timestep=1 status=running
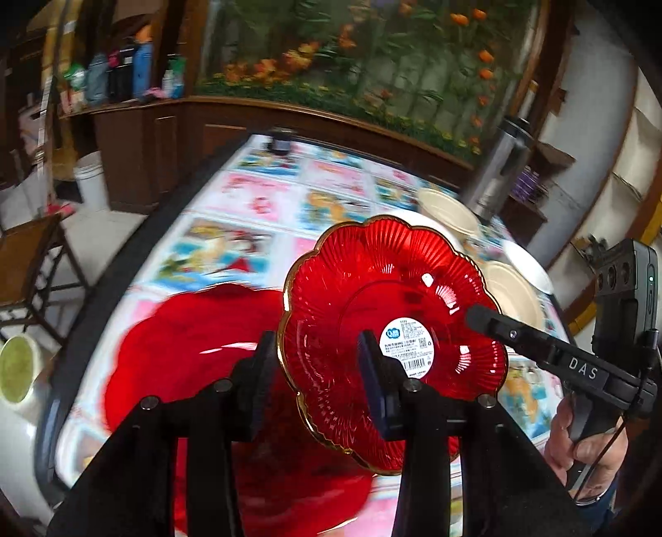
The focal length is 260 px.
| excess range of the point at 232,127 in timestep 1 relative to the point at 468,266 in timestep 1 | 97.4 centimetres |
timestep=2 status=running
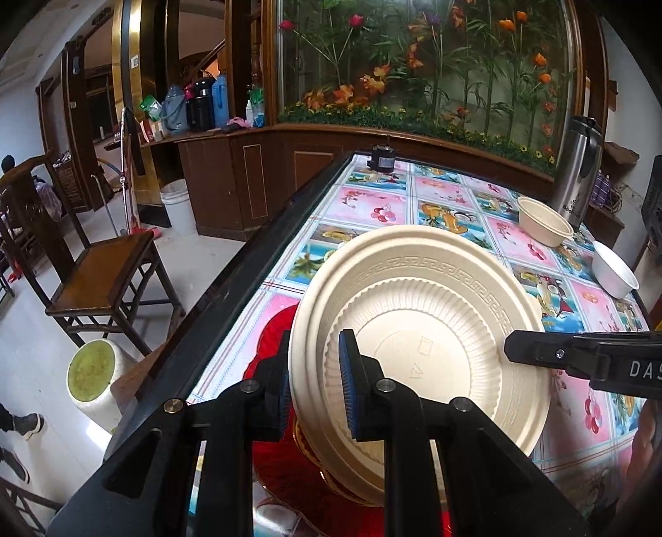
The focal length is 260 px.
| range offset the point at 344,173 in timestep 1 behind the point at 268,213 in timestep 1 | 17.4 centimetres |
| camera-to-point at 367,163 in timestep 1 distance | 62.8 centimetres |
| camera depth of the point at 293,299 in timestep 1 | 13.0 centimetres |
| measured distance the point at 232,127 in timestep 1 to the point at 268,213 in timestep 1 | 110.5 centimetres |
